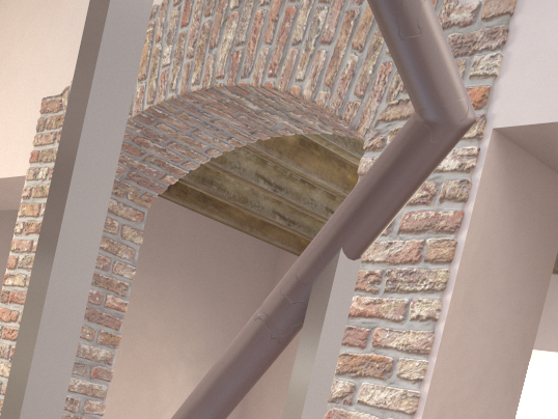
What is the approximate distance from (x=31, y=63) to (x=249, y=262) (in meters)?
3.13

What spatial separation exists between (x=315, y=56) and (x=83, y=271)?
2523mm

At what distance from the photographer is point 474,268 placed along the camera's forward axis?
2.46 meters

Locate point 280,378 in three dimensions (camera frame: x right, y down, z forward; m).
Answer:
(0.00, 1.26, 7.35)

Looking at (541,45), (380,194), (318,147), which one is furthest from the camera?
(318,147)

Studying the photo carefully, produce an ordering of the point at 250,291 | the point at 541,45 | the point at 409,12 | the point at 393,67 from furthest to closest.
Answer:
the point at 250,291 → the point at 393,67 → the point at 541,45 → the point at 409,12

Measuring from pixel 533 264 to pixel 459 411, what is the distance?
1.53 feet

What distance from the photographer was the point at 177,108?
150 inches

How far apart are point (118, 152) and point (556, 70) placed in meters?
1.89

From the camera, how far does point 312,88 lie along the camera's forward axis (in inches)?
122

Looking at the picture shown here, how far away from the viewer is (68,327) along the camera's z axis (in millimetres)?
667

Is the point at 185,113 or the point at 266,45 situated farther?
the point at 185,113

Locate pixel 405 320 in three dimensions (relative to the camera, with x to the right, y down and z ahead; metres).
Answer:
(0.33, 0.28, 2.48)

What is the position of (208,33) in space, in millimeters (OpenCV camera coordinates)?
(-237, -579, 3679)

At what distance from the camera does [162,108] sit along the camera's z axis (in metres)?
3.83

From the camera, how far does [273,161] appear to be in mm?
5069

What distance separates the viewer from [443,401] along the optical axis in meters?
2.38

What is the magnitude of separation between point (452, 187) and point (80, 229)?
75.7 inches

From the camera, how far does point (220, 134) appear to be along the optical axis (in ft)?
13.0

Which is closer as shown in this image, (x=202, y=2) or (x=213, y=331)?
(x=202, y=2)

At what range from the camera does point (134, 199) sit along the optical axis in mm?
4400

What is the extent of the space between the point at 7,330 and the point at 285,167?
1655 millimetres
